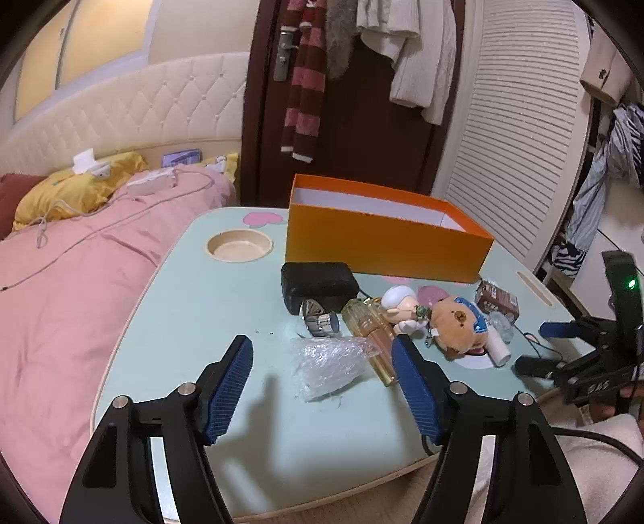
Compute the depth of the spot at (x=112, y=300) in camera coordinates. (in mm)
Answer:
260 millimeters
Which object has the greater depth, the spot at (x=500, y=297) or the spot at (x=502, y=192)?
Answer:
The spot at (x=502, y=192)
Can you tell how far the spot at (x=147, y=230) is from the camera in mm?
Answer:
398 millimeters
